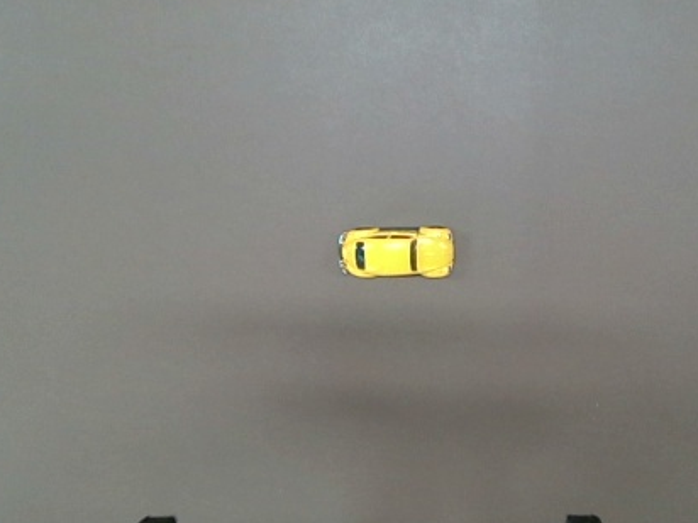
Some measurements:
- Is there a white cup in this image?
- No
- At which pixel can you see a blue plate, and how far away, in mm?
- No blue plate in this image
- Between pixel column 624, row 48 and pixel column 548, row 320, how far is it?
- Around 264 mm
